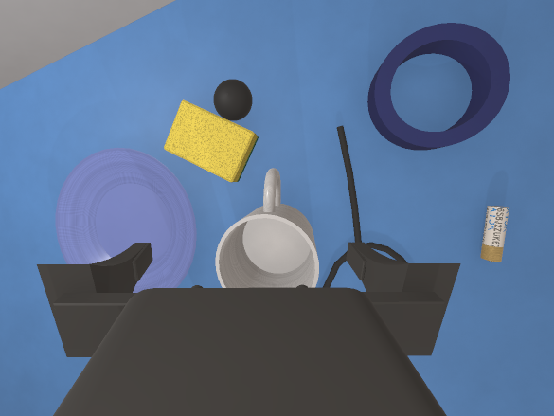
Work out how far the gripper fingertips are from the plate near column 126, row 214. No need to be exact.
Estimated at 24 cm.
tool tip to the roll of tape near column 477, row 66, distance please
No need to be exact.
26 cm in a straight line.
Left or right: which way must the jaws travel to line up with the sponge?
Left, that's it.
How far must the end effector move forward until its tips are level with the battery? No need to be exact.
8 cm or so.
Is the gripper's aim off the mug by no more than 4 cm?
no
